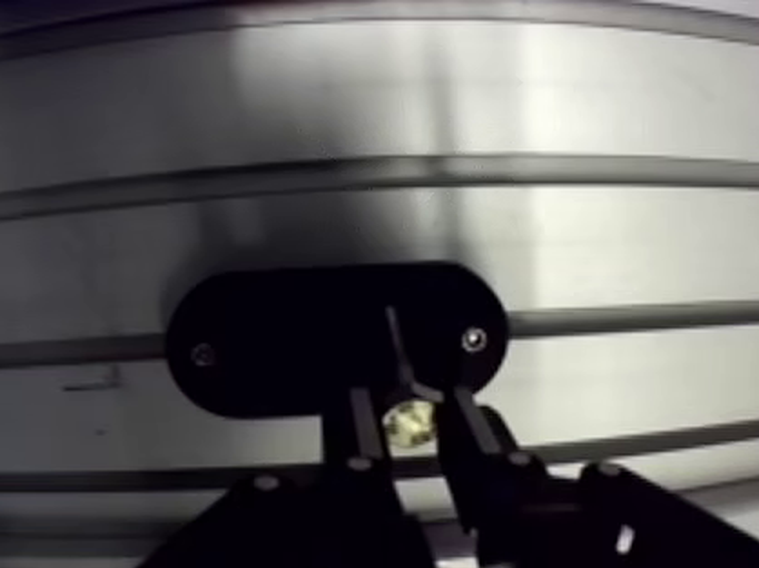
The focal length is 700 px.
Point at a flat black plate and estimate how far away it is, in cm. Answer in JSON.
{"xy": [284, 336], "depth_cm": 20.6}
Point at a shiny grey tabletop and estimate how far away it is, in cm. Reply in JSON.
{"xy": [429, 111], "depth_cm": 19.0}
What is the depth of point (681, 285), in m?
0.21
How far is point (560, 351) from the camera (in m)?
0.22
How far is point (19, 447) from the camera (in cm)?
23.2
